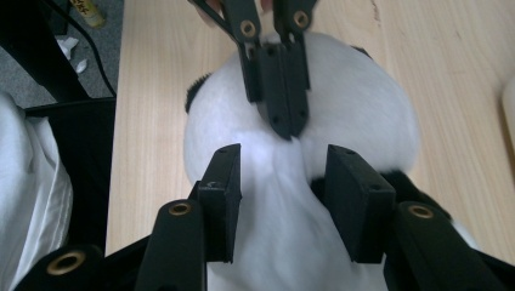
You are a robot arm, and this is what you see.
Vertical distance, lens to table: 0.215 metres
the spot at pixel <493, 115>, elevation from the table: 0.000 metres
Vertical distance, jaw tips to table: 0.106 metres
